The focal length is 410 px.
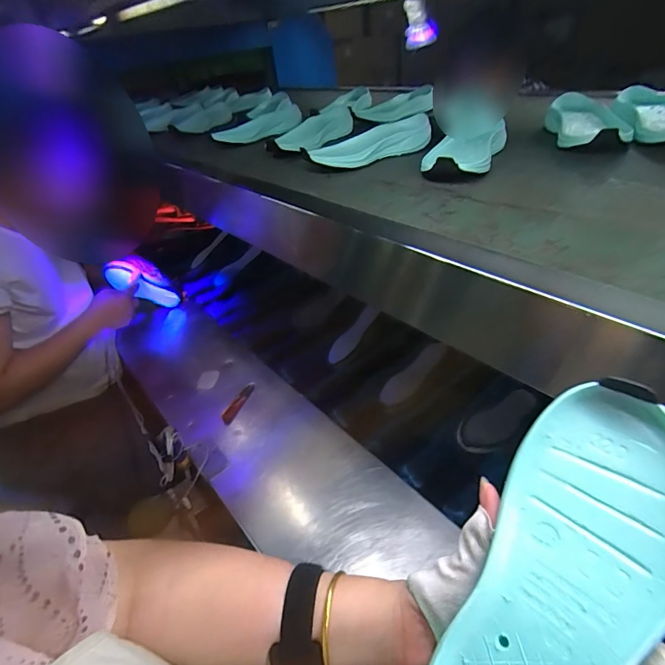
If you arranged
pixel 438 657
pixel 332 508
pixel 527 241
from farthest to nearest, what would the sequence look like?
pixel 332 508 → pixel 527 241 → pixel 438 657

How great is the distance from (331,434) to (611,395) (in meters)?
0.558

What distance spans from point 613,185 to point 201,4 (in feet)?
4.581

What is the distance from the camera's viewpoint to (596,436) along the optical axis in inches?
9.17

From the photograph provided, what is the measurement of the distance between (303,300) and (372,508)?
0.678m

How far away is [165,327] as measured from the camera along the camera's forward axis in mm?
1127

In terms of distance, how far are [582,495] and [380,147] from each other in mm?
575

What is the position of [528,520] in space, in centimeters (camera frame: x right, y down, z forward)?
(11.4, 10.9, 23.8)

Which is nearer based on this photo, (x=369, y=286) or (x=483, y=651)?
(x=483, y=651)

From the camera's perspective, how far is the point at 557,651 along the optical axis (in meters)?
0.206

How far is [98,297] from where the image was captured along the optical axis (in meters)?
0.975

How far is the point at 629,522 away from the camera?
215mm

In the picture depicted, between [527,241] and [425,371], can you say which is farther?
[425,371]

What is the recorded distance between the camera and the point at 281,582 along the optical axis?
0.285 meters

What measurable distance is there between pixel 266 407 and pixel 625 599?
2.218ft

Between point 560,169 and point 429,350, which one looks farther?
point 429,350

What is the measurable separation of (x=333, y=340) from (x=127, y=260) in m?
0.560

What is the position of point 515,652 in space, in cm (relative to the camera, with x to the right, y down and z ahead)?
(9.7, 16.9, 21.6)

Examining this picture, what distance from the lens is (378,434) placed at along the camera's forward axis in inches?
31.29

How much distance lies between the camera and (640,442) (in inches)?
8.70

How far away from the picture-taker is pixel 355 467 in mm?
681

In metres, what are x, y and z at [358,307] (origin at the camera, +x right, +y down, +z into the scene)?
(0.066, -0.063, 1.041)

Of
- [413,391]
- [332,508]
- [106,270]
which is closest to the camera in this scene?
[332,508]
